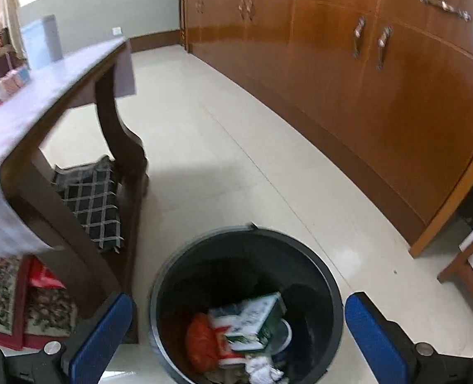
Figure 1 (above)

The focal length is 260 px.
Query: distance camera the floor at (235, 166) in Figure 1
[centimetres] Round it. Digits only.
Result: 84
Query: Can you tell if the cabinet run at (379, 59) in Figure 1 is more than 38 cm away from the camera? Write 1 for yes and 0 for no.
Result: 1
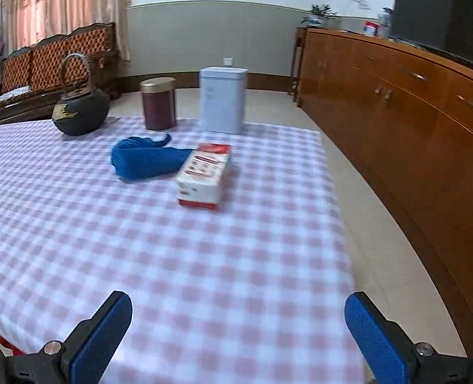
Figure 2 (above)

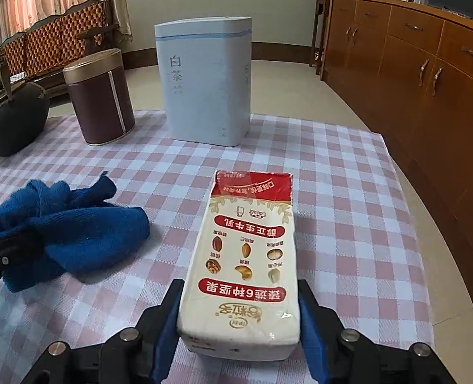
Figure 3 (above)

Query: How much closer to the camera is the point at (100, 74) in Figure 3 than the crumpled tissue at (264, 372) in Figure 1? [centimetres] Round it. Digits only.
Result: 9
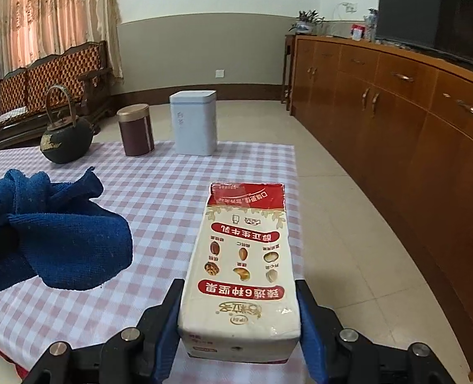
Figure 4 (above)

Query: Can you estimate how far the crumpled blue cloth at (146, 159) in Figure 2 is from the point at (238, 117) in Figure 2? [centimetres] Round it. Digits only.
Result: 20
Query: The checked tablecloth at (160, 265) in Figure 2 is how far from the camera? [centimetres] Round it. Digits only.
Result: 23
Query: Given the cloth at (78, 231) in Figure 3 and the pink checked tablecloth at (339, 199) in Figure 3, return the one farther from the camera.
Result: pink checked tablecloth
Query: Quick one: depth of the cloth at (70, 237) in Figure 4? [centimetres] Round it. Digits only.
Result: 12
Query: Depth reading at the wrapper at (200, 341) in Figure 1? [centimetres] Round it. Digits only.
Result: 34
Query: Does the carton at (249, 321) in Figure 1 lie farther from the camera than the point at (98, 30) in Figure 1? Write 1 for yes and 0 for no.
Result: 0
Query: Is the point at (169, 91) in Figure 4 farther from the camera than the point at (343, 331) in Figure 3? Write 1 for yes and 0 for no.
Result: 1
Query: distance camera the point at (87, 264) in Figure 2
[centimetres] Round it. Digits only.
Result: 22
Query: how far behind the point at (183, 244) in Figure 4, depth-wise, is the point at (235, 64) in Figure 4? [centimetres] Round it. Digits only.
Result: 209
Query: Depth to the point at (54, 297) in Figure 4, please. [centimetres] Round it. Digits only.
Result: 22
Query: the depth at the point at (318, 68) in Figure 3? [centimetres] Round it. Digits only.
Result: 186
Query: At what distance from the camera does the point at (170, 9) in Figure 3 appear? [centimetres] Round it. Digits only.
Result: 180
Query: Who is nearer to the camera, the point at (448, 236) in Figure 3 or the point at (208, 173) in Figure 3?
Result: point at (208, 173) in Figure 3
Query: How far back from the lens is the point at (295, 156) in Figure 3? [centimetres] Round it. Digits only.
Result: 23
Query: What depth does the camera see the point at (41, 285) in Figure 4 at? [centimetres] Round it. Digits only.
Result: 23
